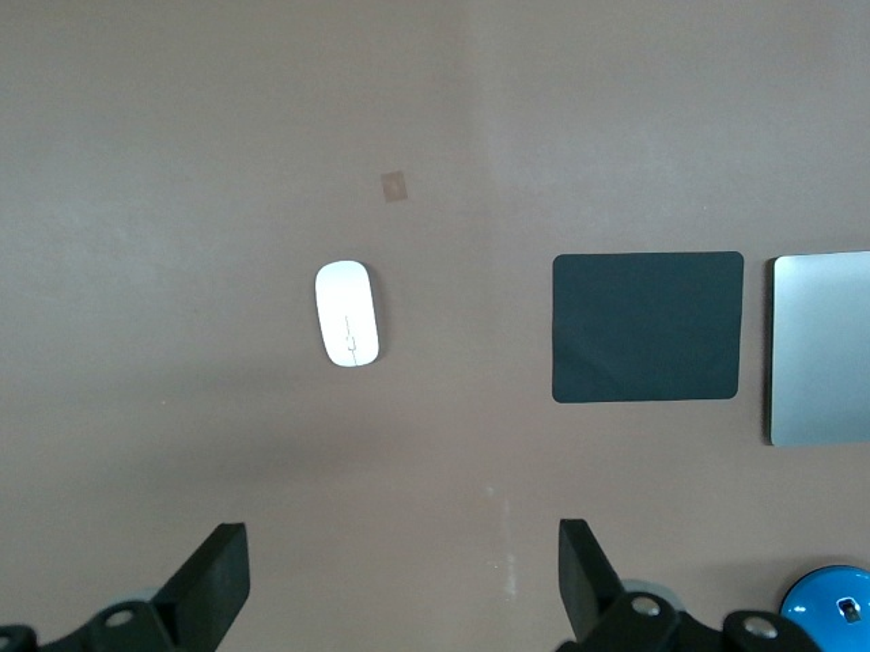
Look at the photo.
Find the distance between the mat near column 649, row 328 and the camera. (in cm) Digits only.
57.2

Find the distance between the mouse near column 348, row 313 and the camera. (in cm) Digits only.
56.1

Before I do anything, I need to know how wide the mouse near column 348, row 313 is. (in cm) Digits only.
6.0

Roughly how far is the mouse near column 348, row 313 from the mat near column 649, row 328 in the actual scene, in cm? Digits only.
32.5

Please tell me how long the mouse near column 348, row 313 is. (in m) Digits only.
0.113

